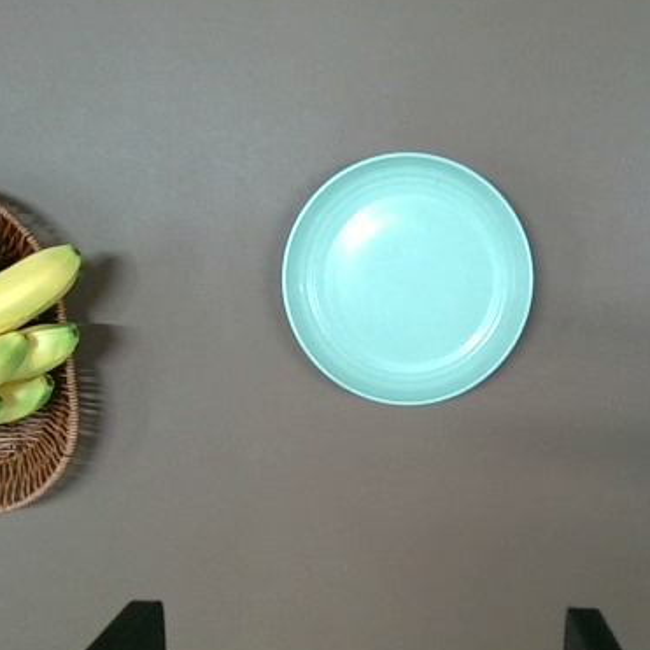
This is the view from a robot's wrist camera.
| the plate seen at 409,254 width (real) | 19.8 cm |
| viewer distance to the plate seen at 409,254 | 55.2 cm |
